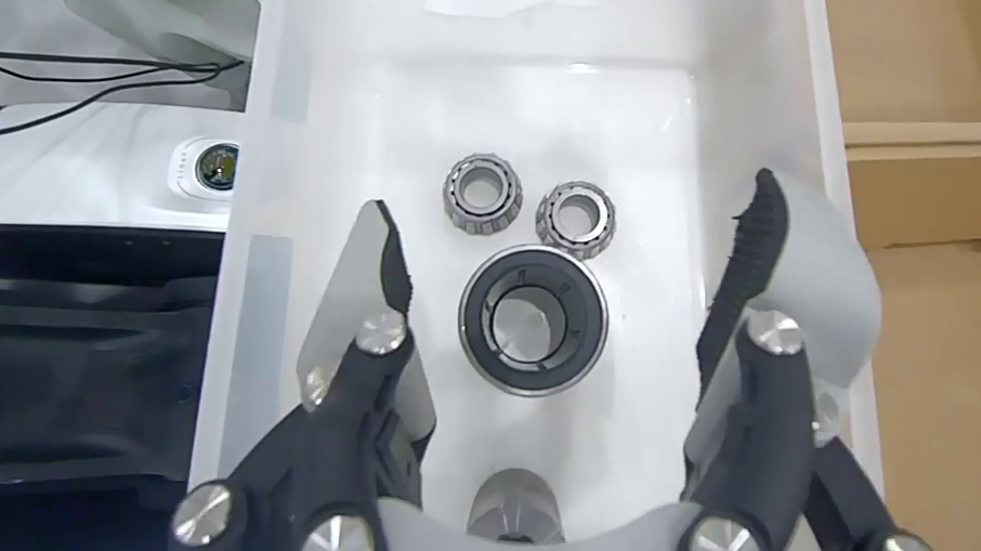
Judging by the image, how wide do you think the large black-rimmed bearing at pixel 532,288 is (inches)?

about 2.0 inches

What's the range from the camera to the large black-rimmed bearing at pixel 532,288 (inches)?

about 7.7 inches

